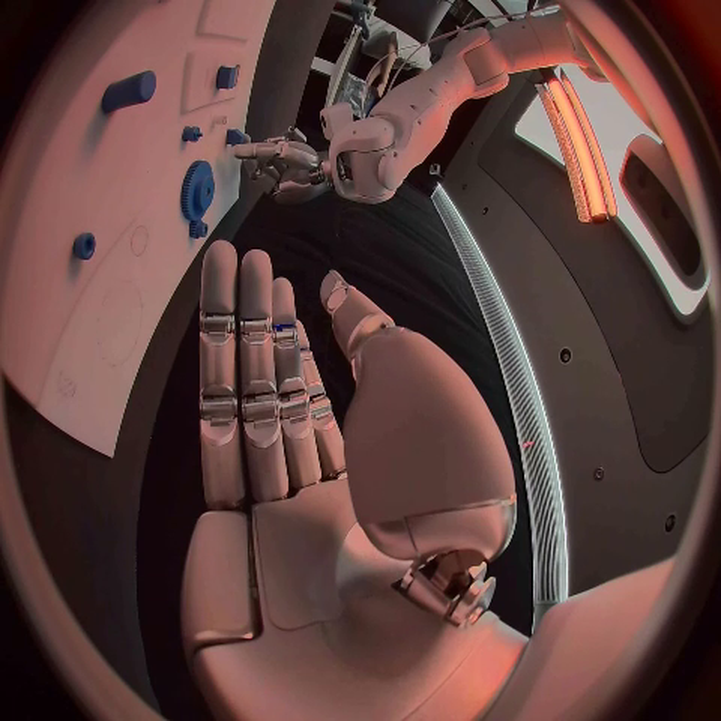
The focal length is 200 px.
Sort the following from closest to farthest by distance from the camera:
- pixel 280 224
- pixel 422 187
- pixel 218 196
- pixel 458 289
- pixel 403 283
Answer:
pixel 218 196, pixel 280 224, pixel 403 283, pixel 458 289, pixel 422 187

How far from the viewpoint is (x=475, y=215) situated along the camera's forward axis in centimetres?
174.6

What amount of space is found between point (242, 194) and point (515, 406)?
5.610 ft

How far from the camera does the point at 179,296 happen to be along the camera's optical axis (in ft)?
0.698

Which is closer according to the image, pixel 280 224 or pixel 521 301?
pixel 280 224

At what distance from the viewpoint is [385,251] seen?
1.284 meters

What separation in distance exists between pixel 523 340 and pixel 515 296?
0.304 m

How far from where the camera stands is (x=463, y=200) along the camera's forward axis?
193.6 centimetres

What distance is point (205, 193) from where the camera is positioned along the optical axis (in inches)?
6.70

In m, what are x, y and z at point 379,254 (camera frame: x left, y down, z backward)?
(-0.159, -0.559, -1.240)

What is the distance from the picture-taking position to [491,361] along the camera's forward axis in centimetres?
136.4

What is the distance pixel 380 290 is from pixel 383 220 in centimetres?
69.7

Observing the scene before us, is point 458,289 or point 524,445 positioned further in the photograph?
point 458,289

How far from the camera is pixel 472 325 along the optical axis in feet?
4.684

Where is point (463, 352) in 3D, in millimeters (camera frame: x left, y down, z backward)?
(-724, -51, -1236)

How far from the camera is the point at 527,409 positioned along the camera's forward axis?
107.8 cm

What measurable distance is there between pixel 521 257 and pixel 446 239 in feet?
2.828

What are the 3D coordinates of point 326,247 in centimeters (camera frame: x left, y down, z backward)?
(15.8, -51.4, -105.6)

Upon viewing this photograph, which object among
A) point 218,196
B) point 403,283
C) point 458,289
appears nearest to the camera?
point 218,196

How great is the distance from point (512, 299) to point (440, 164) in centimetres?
211.5

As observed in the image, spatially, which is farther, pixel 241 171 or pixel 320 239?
pixel 320 239

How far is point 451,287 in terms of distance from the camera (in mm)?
1506

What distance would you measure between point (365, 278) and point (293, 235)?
0.445 meters
